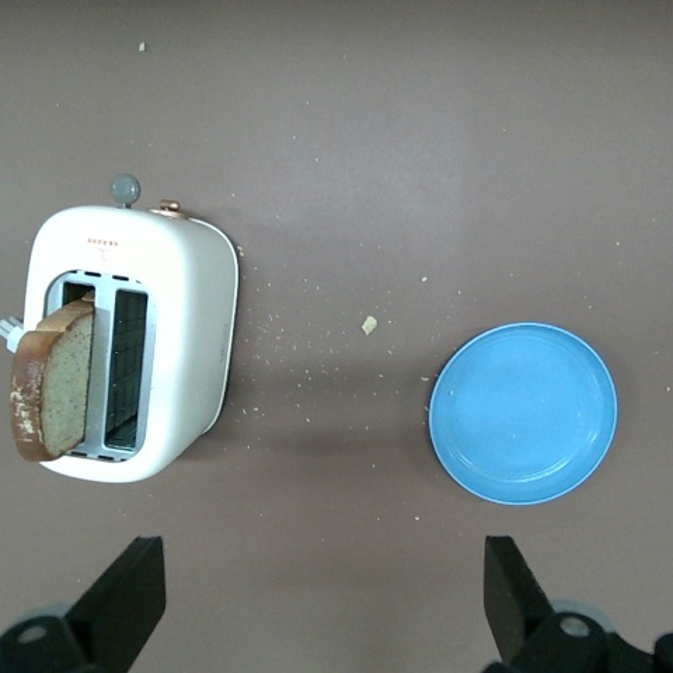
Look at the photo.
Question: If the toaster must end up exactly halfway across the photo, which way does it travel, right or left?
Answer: right

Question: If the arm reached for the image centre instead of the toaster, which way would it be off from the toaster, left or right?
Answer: right

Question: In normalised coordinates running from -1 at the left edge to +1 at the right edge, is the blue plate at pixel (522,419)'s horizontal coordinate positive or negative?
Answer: positive

